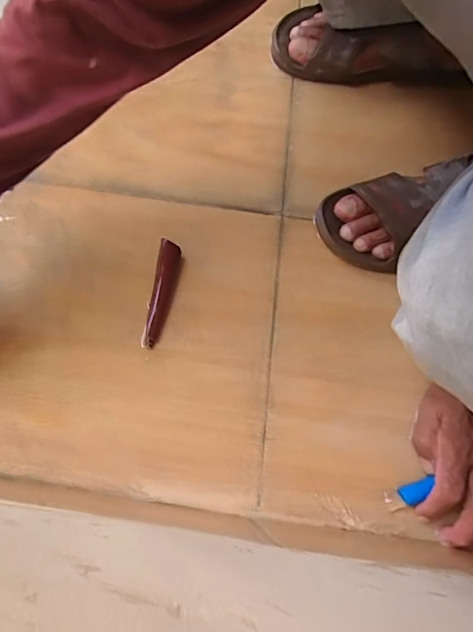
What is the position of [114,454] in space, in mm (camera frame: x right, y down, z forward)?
(-121, 134, 454)

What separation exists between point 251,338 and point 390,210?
0.192 metres

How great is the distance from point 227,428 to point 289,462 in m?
0.067

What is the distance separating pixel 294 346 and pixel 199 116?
0.281 m

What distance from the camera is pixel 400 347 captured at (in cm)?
51.9

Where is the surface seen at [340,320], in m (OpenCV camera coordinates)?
(0.103, 0.004, 0.515)

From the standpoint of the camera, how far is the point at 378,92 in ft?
1.891

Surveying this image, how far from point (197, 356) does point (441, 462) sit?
9.40 inches

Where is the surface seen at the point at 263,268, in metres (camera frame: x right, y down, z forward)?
(0.025, -0.051, 0.515)

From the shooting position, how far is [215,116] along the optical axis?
0.541 metres

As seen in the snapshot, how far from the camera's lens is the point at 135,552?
0.872 ft

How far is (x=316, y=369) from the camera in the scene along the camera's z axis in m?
0.502

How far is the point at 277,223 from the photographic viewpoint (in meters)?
0.531

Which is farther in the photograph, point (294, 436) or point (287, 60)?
point (287, 60)

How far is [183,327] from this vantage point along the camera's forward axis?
48.8 centimetres

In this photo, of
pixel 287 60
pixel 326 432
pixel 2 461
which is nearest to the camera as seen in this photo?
pixel 2 461

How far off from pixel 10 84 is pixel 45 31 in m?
0.039

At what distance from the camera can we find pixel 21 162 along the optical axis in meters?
0.315

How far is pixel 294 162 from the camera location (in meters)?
0.550

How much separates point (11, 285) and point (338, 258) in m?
0.350

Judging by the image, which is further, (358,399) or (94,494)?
(358,399)

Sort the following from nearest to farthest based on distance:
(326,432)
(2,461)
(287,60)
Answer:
(2,461) < (326,432) < (287,60)

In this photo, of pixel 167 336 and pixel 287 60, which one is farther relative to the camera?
pixel 287 60
